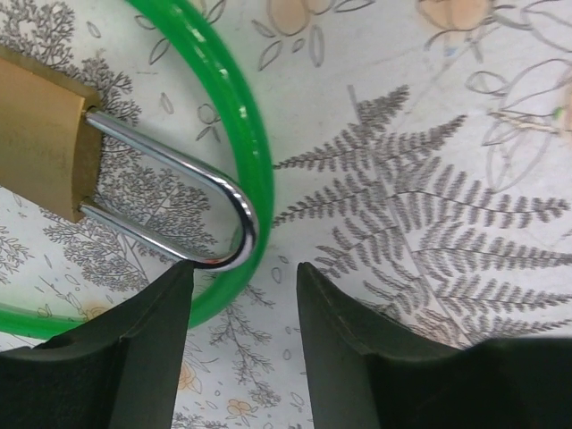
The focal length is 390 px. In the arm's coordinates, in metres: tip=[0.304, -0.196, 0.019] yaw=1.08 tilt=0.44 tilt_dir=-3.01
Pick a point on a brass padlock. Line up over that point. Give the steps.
Brass padlock: at (37, 120)
Spot straight below the gripper: (246, 264)
Gap right in the picture: about -0.071 m
Gap up in the picture: about 0.055 m
Picture right, in the arm's axes = (cos(yaw), sin(yaw)) = (cos(1.08), sin(1.08)) = (0.471, 0.882)
Picture up, in the arm's axes = (-sin(yaw), cos(yaw)) = (-0.882, 0.471)
Move = gap right * picture right + gap up * picture up = -0.071 * (0.471, 0.882) + 0.055 * (-0.882, 0.471) = (-0.082, -0.037) m
Target = tip + move = (0.304, -0.196) + (-0.082, -0.037) = (0.222, -0.233) m
Length of the move = sqrt((-0.082)^2 + (-0.037)^2) = 0.090 m
Already lined up (within 0.02 m)? 0.090 >= 0.02, so no
